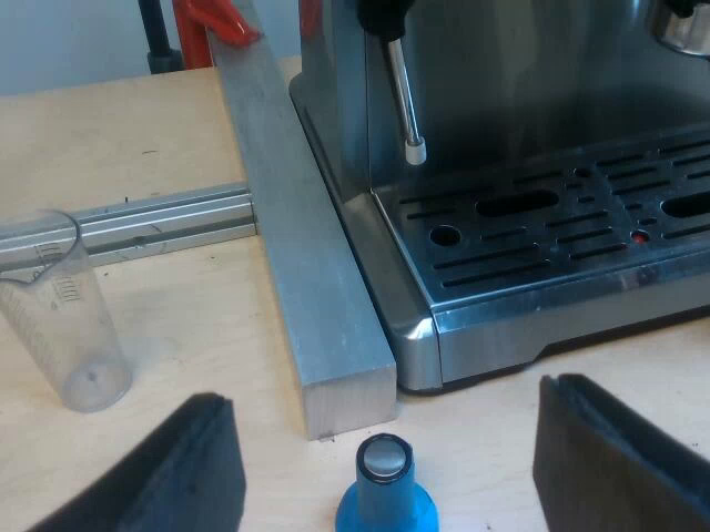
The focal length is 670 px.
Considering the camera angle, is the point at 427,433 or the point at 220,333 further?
the point at 220,333

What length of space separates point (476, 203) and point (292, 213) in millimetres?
121

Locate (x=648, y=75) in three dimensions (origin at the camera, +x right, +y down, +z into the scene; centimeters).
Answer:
(18.8, -13.7, 44.9)

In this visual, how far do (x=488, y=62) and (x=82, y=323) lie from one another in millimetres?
277

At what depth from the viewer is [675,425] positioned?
0.38 meters

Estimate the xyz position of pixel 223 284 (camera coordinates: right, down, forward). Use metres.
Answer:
(-0.099, 0.001, 0.474)

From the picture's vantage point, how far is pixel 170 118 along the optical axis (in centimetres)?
64.3

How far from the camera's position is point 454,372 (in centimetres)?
38.2

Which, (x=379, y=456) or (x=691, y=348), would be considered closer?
(x=379, y=456)

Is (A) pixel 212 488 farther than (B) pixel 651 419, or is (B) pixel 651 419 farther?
(B) pixel 651 419

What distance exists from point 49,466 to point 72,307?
0.10 metres

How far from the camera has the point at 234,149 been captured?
602mm

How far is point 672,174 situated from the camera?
0.45m

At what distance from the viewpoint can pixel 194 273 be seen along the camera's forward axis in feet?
1.58

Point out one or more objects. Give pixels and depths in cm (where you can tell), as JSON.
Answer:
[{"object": "wooden table", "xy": [166, 111], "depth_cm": 65.2}, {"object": "aluminium bar", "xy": [300, 255], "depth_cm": 41.1}, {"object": "espresso machine", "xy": [499, 67], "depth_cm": 41.5}, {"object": "steam wand", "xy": [405, 100], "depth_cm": 40.5}, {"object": "measuring glass", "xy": [67, 321]}, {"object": "low aluminium rail", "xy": [155, 222], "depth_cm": 48.4}]

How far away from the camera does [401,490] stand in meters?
0.29

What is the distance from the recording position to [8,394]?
0.41m

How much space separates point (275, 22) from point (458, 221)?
1.494 ft
